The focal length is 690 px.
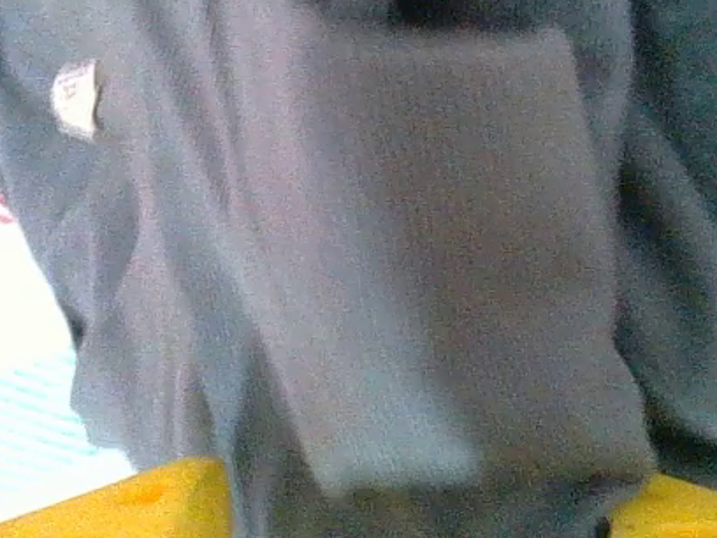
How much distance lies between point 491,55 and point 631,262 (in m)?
0.039

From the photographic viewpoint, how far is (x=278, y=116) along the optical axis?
7.2cm

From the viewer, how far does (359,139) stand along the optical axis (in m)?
0.065

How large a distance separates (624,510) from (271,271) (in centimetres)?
4.6

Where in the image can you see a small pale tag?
(78, 101)

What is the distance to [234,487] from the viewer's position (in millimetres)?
101

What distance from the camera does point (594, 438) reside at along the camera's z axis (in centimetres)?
7.0

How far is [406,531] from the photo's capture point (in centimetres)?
7.7

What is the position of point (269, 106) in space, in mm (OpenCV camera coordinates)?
(-9, -17, 73)

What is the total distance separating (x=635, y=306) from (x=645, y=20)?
0.125 ft

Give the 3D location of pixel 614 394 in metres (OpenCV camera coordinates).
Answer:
(0.026, 0.013, 0.071)

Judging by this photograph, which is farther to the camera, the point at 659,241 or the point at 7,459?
the point at 7,459

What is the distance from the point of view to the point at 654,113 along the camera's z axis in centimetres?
9.1

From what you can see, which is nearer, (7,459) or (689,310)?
(689,310)

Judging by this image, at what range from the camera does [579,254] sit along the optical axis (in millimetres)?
68

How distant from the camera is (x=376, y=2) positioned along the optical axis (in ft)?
0.243

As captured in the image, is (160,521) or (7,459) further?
(7,459)
